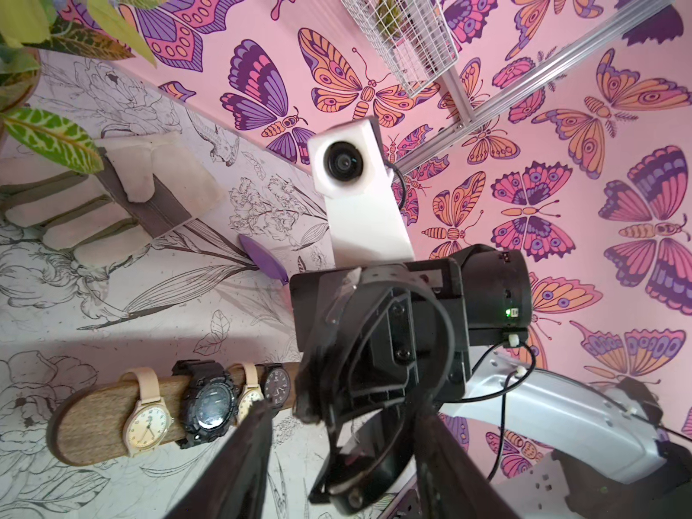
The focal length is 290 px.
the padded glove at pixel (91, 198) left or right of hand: left
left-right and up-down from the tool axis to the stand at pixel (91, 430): left by 18 cm, down by 11 cm
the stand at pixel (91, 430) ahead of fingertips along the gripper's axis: 7 cm
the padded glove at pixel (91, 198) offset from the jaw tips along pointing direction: 27 cm
